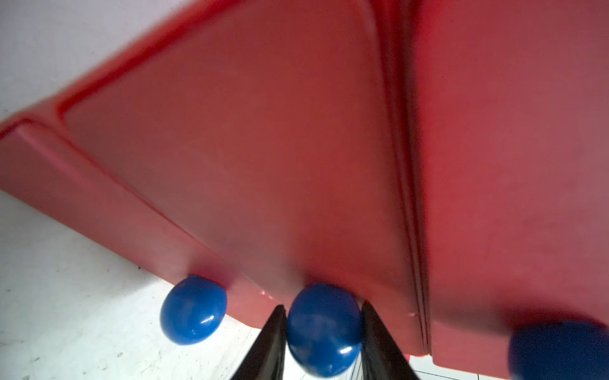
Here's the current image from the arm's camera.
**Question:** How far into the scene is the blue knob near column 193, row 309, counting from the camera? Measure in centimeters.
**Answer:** 10.1 centimeters

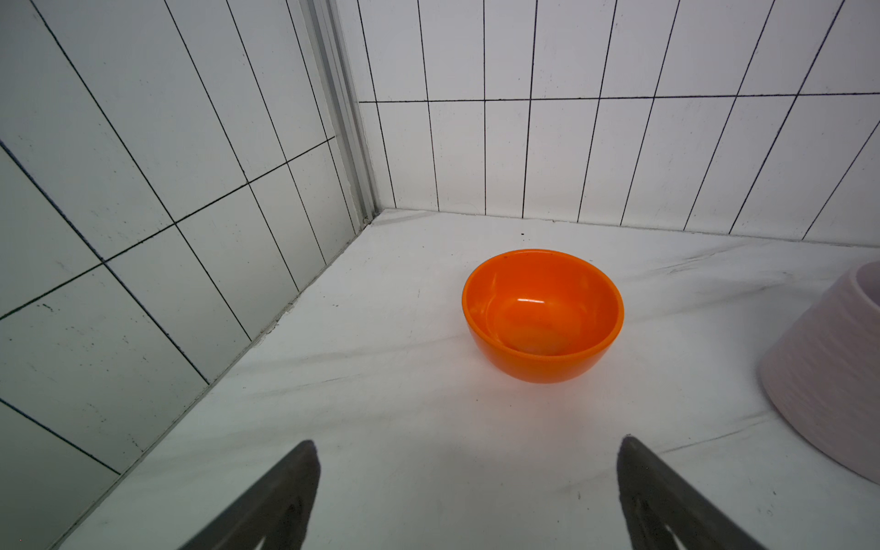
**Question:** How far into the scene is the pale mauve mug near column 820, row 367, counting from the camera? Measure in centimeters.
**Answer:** 17.8 centimeters

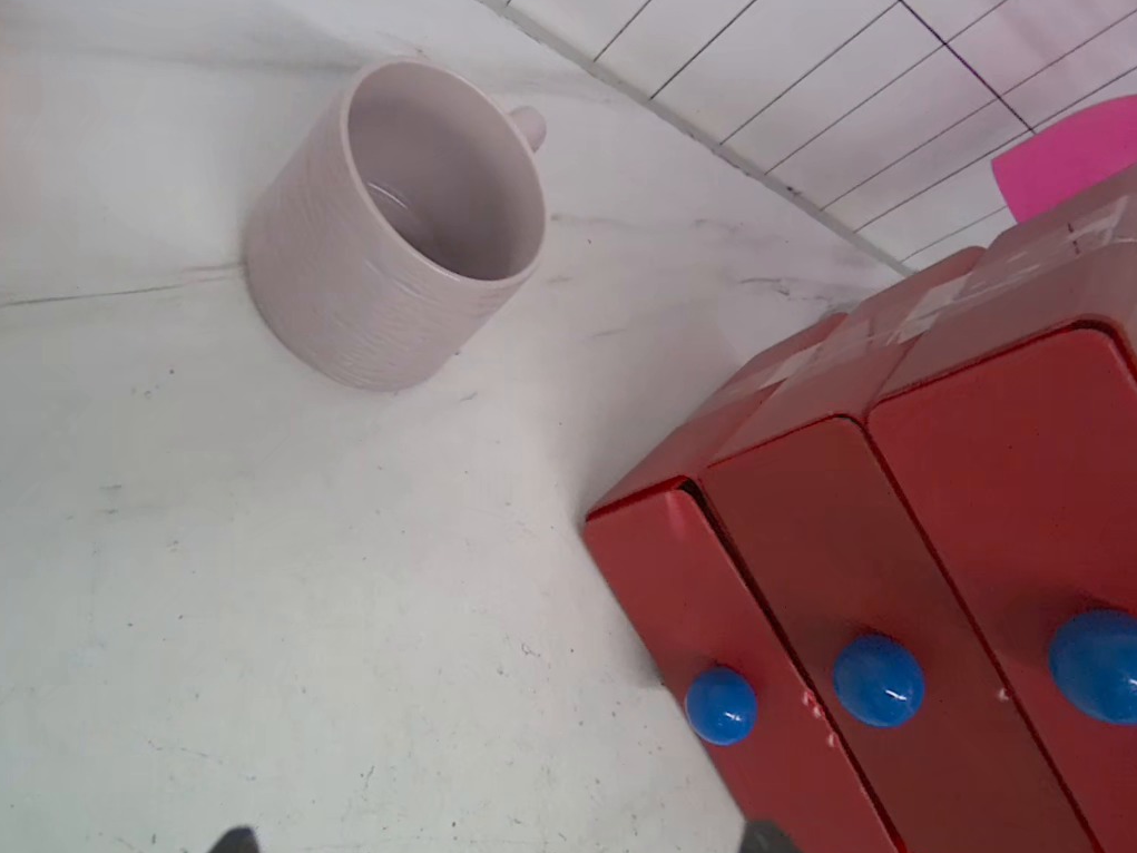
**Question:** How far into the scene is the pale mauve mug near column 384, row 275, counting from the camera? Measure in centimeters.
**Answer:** 25.8 centimeters

